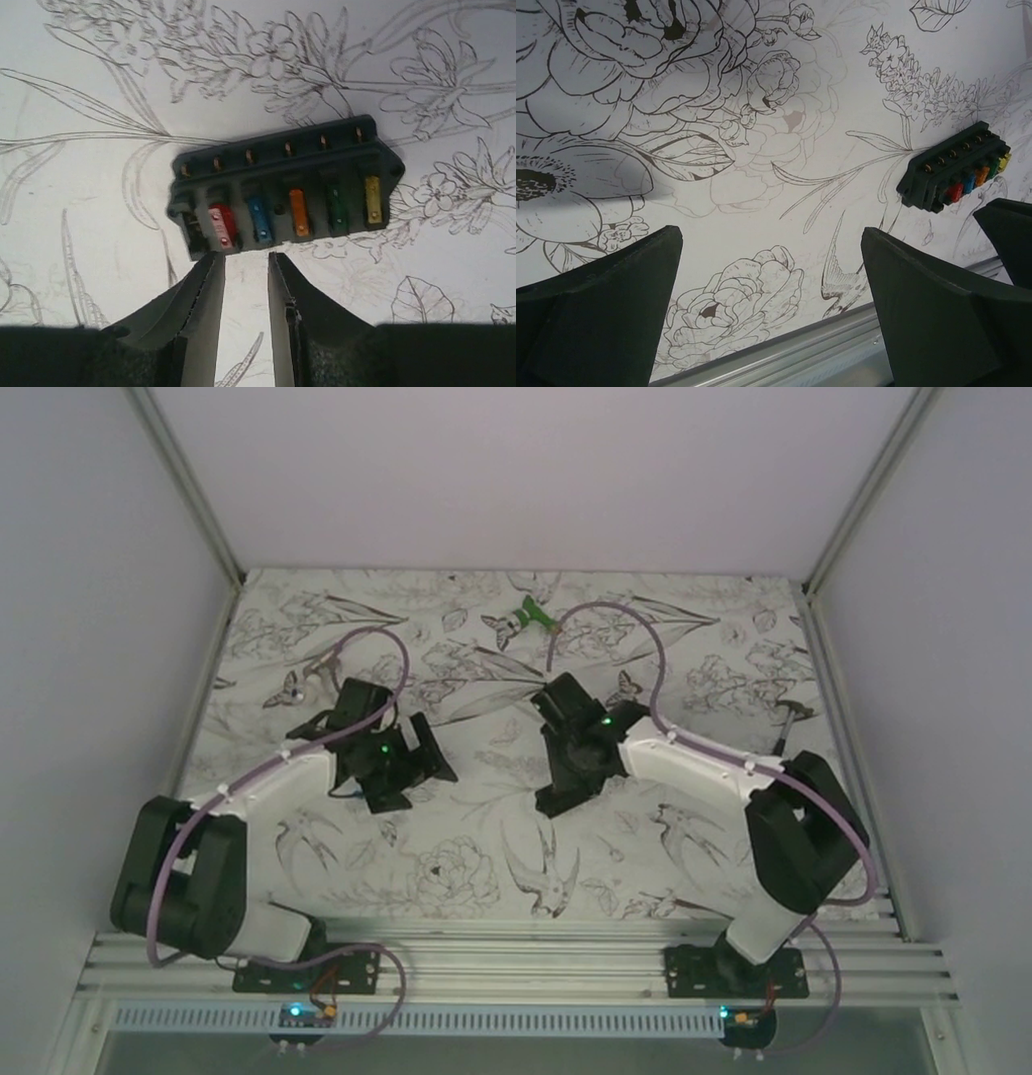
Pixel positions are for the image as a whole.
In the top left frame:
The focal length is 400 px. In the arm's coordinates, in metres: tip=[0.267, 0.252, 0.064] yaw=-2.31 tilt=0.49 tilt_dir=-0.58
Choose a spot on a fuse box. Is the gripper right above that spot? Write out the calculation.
Fuse box: pixel (283, 196)
Going straight down, the gripper lands at: (243, 233)
Gap right in the image ~ 0.017 m
Gap up in the image ~ 0.017 m
Image right, in the arm's axes = (cos(yaw), sin(yaw)) = (cos(-2.31), sin(-2.31)) = (-0.674, -0.739)
Image up, in the arm's axes = (-sin(yaw), cos(yaw)) = (0.739, -0.674)
Move = gap right * image right + gap up * image up = 0.017 * (-0.674, -0.739) + 0.017 * (0.739, -0.674) = (0.001, -0.024) m
Goal = tip + move = (0.267, 0.252) + (0.001, -0.024) = (0.268, 0.228) m
Length of the move = sqrt(0.001**2 + (-0.024)**2) = 0.024 m
Lined up (within 0.02 m)? 0.024 >= 0.02, so no
